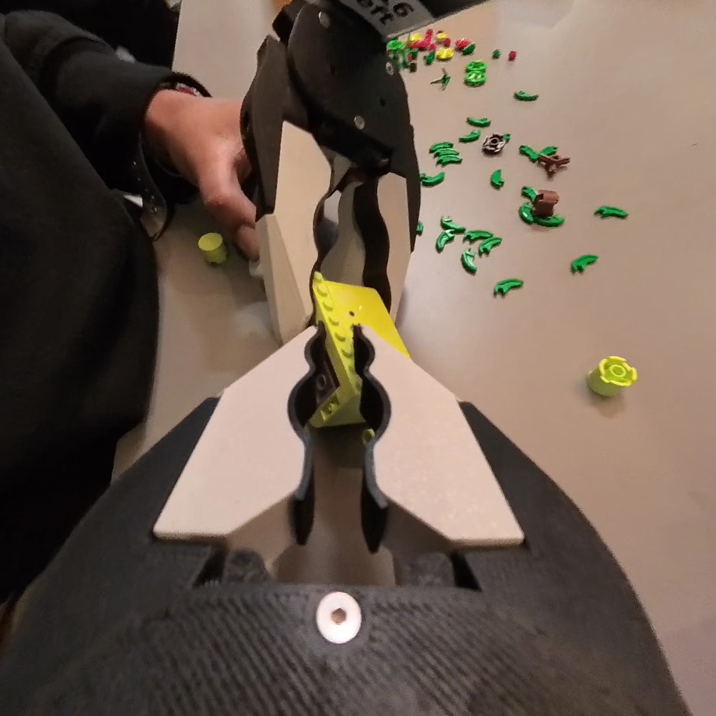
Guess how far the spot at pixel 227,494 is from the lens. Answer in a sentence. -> Measured from the camera, the spot at pixel 227,494 is 2.7 inches away.
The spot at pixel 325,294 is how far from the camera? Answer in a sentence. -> From the lens, the spot at pixel 325,294 is about 6.4 inches away.
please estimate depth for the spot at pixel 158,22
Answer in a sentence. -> Measured from the camera, the spot at pixel 158,22 is 30.7 inches away.
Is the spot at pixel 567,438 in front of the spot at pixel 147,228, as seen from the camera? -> yes
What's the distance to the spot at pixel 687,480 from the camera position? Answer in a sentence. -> From where the picture was taken, the spot at pixel 687,480 is about 6.7 inches away.
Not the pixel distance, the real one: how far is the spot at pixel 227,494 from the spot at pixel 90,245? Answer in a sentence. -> A string stretched from the spot at pixel 227,494 to the spot at pixel 90,245 would measure 7.2 inches.
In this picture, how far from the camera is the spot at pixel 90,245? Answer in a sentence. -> The estimated depth of the spot at pixel 90,245 from the camera is 7.3 inches.
